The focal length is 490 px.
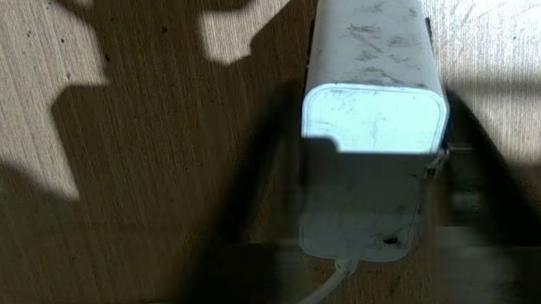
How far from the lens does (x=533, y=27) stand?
0.14 meters

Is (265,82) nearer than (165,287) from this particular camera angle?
Yes

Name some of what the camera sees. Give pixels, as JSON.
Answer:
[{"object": "adapter", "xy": [373, 59]}]

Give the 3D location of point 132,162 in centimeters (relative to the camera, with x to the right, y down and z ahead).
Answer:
(-4.6, 0.3, 17.4)

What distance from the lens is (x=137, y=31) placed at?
152 mm

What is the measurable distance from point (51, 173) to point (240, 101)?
7.3 cm

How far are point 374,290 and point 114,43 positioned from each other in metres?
0.13

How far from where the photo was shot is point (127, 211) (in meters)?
0.18

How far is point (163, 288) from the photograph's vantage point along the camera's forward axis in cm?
19.8

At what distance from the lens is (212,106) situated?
0.16 m

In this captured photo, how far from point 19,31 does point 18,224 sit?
0.240 ft

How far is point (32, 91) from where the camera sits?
0.544 ft

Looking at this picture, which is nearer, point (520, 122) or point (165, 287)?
point (520, 122)

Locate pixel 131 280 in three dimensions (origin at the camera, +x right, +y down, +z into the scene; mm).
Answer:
(-53, 49, 198)

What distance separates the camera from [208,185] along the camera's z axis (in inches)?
6.85

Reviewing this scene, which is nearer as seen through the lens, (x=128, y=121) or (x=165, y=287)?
(x=128, y=121)

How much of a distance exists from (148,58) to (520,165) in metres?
0.13

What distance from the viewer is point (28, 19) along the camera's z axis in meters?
0.15
